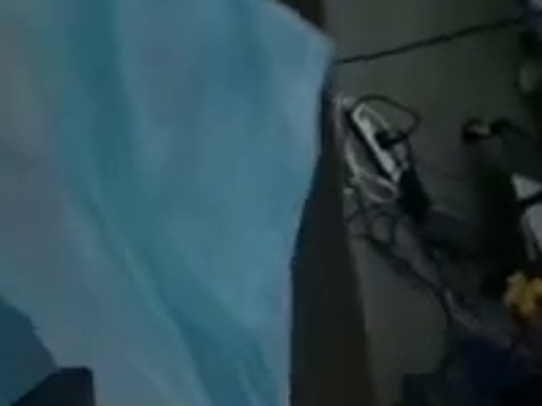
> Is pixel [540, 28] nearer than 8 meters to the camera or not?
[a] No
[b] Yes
[b]
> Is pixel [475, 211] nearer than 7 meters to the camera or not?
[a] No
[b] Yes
[b]
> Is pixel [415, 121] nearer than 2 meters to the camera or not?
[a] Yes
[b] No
[b]
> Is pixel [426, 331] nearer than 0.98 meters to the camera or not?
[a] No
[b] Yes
[a]
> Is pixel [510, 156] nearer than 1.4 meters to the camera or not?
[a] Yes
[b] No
[b]
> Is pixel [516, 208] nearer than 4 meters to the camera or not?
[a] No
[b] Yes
[b]
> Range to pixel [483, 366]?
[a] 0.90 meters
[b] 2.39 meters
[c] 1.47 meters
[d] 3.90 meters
[b]
